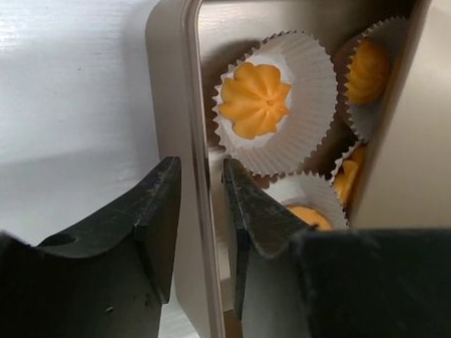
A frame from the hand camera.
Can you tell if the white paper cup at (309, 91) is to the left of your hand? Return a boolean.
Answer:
False
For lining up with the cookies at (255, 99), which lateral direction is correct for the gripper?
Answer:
Right
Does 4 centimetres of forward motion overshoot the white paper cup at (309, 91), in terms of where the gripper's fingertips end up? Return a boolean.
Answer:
False
